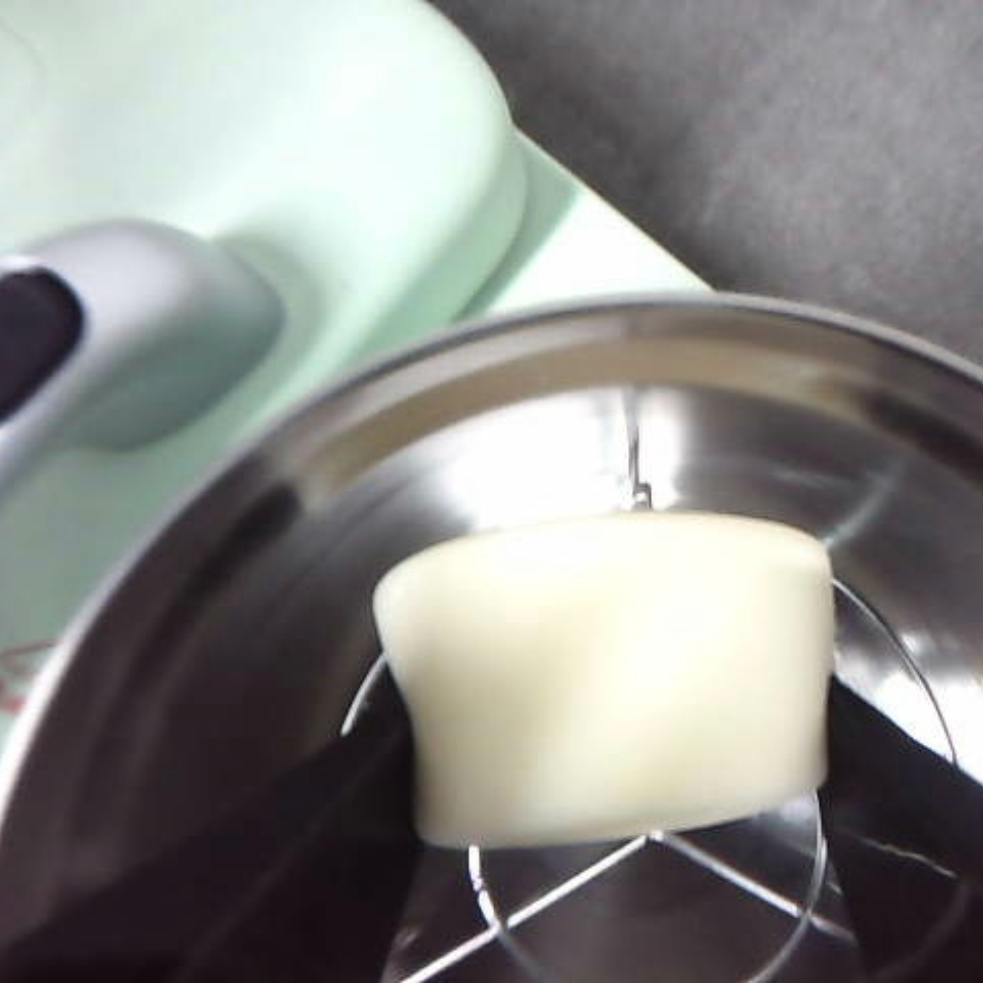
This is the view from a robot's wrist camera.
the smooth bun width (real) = 1.4 inches
